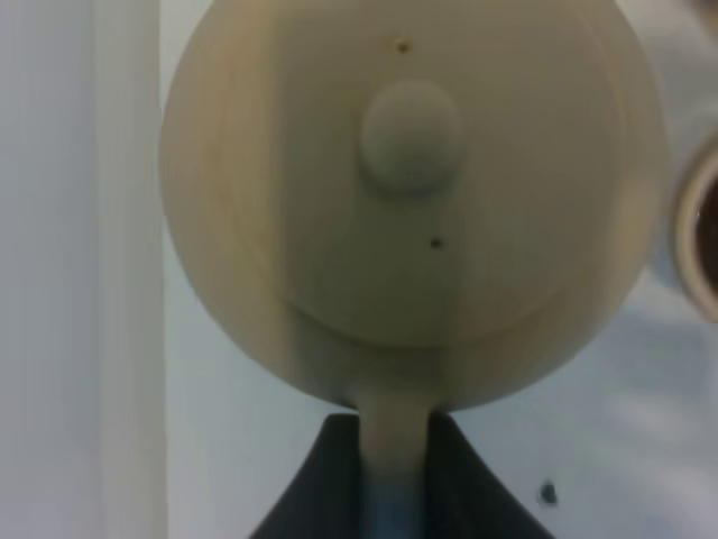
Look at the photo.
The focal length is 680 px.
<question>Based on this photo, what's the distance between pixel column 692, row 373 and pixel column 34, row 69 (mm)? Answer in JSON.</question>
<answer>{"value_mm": 303}</answer>
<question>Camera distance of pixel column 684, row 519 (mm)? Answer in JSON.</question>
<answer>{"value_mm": 218}</answer>
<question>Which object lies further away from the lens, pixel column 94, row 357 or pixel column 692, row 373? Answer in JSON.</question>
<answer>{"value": "pixel column 94, row 357"}</answer>
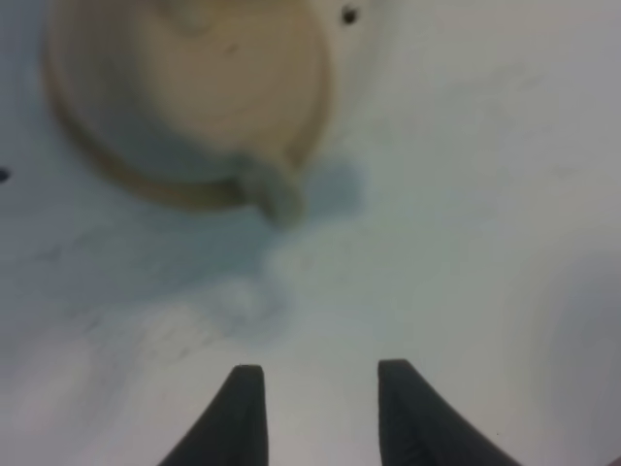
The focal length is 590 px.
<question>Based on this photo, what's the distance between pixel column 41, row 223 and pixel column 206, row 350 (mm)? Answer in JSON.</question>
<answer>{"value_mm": 79}</answer>
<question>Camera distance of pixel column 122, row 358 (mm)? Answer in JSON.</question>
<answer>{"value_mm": 229}</answer>
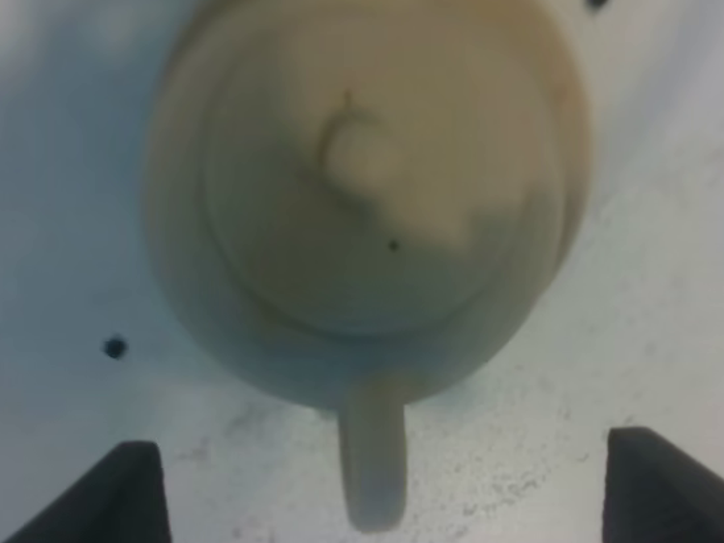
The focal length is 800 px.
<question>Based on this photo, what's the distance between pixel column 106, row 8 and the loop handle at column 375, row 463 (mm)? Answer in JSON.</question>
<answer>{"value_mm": 131}</answer>
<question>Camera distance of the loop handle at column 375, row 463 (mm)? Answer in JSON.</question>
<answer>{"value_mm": 203}</answer>
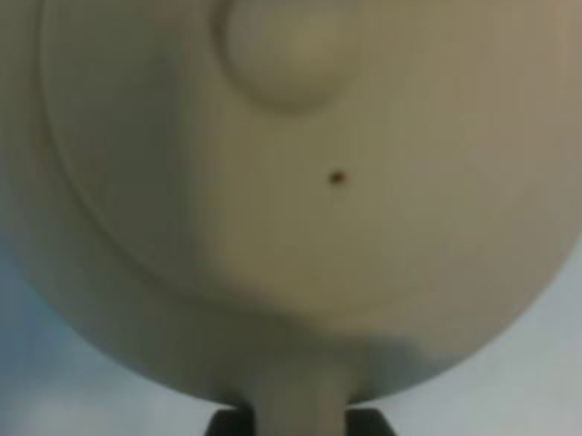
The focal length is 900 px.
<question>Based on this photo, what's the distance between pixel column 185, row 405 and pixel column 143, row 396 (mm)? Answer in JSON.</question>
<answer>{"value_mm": 10}</answer>
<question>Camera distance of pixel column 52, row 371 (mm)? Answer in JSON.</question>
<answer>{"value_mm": 220}</answer>
